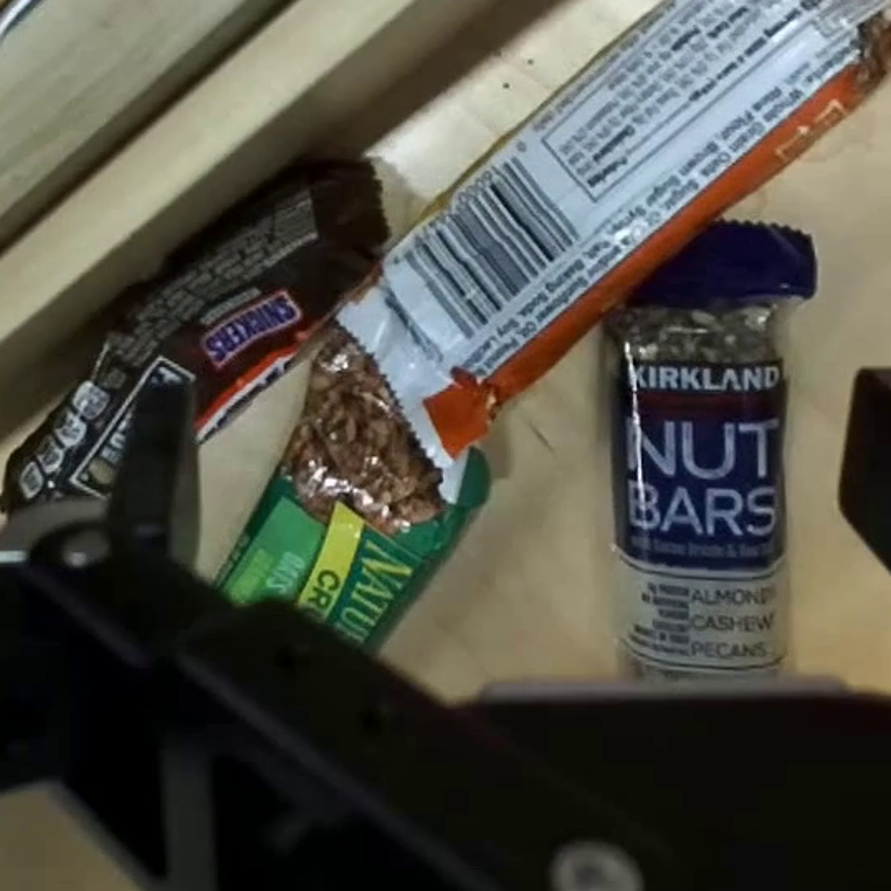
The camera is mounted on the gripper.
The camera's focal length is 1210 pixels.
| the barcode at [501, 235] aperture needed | 31 millimeters. |
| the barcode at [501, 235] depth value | 241 millimeters. |
